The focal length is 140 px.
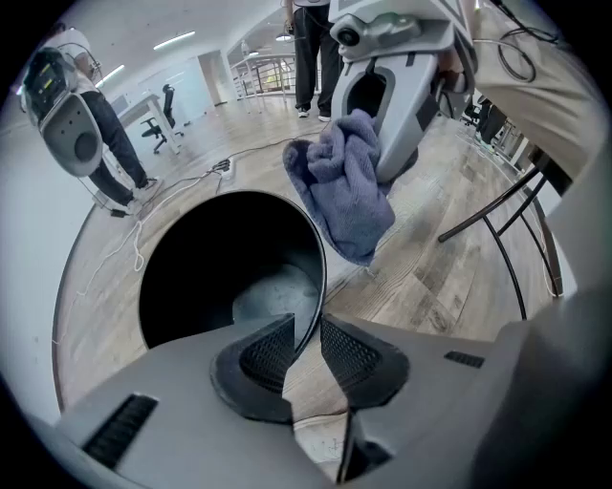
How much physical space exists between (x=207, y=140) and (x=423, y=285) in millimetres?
1972

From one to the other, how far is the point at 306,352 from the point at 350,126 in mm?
375

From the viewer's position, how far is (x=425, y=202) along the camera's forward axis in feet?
1.52

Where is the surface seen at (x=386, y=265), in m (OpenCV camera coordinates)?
(0.219, 0.060, 0.365)

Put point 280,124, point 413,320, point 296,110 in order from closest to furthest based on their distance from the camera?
point 413,320 < point 280,124 < point 296,110

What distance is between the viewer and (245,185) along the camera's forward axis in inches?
23.55

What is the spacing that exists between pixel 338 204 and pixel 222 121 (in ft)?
8.66

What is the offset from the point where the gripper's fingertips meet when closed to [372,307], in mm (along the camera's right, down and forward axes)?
(151, 100, 208)

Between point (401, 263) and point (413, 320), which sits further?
point (401, 263)

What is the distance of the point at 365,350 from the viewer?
0.197ft

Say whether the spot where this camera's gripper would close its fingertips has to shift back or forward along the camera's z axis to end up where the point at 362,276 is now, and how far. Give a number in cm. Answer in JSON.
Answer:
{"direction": "forward", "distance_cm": 24.8}

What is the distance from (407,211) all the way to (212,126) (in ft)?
8.41

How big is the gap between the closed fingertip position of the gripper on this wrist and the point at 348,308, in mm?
253

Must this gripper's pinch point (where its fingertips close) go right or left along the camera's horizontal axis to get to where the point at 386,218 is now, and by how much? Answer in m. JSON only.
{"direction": "right", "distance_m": 0.047}

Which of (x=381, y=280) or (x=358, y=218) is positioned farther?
(x=381, y=280)

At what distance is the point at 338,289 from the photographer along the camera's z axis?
0.35 metres

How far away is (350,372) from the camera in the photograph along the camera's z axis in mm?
70

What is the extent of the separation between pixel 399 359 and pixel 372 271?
0.35 metres

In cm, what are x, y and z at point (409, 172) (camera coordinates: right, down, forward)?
(49.0, -34.4, 56.2)

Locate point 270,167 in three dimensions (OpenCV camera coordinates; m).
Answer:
(-0.182, -0.380, 0.654)

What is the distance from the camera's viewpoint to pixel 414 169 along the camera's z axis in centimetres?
57.5

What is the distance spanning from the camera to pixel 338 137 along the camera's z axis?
0.08 metres

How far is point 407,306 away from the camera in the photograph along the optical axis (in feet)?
1.01

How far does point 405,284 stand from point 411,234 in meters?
0.17

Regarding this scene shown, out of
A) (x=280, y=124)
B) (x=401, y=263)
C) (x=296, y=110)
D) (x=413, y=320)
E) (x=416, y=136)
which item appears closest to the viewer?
(x=416, y=136)

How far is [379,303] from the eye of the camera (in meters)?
0.32
